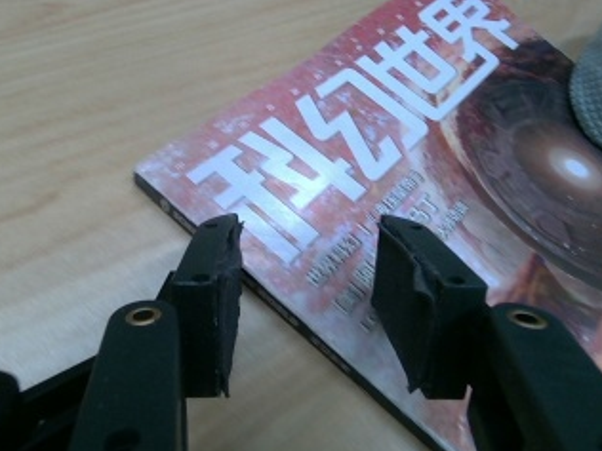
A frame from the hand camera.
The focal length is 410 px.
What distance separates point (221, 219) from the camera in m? 0.093 m.
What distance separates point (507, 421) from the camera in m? 0.064 m.
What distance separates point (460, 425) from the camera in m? 0.086 m.
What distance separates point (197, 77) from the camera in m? 0.154 m.
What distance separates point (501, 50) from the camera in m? 0.190 m.
